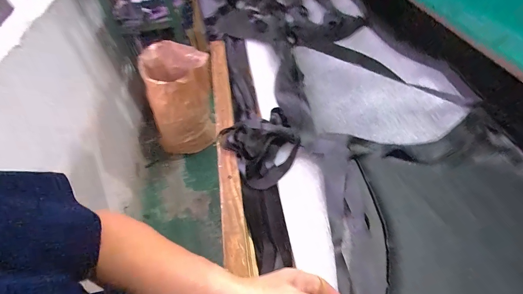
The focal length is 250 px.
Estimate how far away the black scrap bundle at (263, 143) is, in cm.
49.8
